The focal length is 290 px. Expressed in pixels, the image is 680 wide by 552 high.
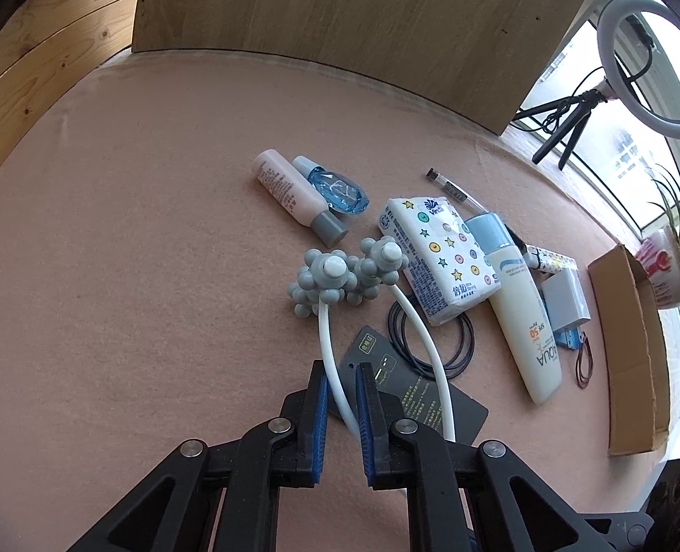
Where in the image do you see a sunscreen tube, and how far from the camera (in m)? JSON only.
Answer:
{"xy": [523, 311], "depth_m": 0.161}

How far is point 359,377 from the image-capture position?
0.104 m

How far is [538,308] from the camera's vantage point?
0.537ft

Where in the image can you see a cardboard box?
(631, 349)

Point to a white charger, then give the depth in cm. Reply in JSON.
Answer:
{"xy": [567, 297], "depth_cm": 17.9}

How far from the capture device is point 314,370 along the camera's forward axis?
0.107m

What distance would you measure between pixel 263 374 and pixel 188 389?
0.120 feet

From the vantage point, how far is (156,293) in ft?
0.406

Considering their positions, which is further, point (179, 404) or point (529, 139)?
point (529, 139)

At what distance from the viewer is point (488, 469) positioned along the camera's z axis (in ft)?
0.174

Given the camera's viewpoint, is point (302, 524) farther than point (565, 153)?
No

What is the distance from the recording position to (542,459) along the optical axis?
14.3cm

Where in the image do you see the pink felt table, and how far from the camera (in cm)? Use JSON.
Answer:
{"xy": [130, 255], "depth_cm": 12.7}

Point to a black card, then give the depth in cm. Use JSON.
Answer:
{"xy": [415, 396], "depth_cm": 14.0}

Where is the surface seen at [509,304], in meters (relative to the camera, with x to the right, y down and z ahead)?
(0.111, 0.018, 0.165)

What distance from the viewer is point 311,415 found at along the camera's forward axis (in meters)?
0.080

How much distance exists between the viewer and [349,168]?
0.660 ft

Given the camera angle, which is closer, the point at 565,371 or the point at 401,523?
the point at 401,523

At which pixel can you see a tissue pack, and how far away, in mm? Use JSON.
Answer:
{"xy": [439, 260], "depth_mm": 147}

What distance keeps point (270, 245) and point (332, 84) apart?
219 mm

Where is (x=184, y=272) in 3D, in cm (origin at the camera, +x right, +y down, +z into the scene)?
(-8.0, -0.3, 13.3)

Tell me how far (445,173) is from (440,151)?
1.36 inches

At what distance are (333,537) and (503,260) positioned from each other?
194 mm
